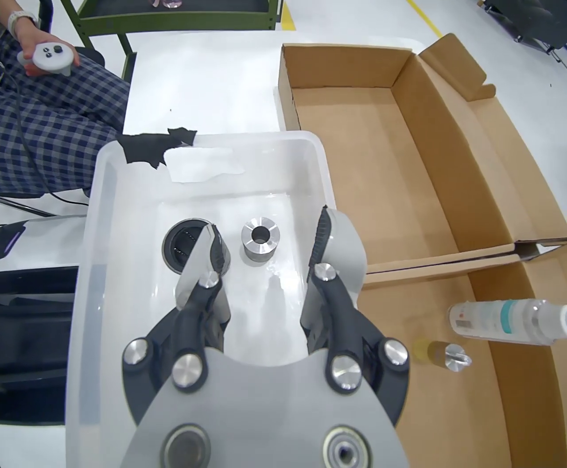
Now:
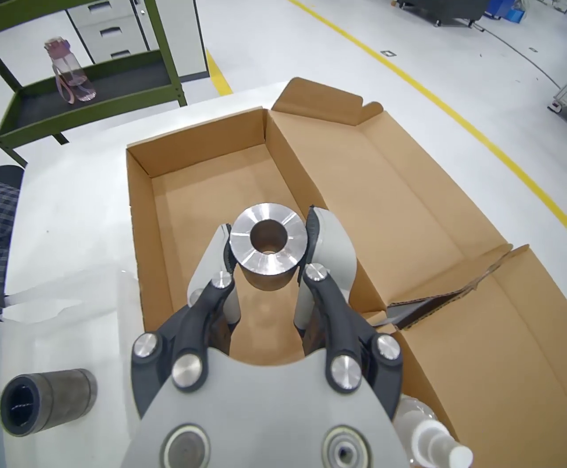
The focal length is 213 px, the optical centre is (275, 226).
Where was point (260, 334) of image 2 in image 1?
[380, 248]
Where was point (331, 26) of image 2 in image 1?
[413, 6]
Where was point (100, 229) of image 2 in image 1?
[229, 122]
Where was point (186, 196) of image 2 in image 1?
[315, 115]
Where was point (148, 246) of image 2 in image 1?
hidden
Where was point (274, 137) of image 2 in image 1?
[414, 84]
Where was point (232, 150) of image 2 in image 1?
[361, 85]
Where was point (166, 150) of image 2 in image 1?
[312, 63]
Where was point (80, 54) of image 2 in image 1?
out of view
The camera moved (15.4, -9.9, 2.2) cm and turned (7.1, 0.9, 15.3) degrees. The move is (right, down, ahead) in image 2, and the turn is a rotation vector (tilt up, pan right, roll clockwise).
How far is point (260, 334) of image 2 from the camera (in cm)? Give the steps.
Match in image 1: (380, 248)
Lens distortion: small
Corrected for the turn = (380, 248) rotated by (-7.1, -0.9, -15.3) degrees = (383, 246)
Disparity in x = 383 - 260 = 123 px
Pixels from centre = 383 - 275 = 108 px
Depth = (focal length * move right - pixels from centre * move ahead) / disparity = (213 * 15.4 - 108 * 2.2) / 123 = (3280.2 - 237.6) / 123 = 3042.6 / 123 = 24.7 cm
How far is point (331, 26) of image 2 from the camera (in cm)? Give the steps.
Match in image 1: (413, 6)
Lens distortion: too large to triangulate
Depth ≈ 213.6 cm
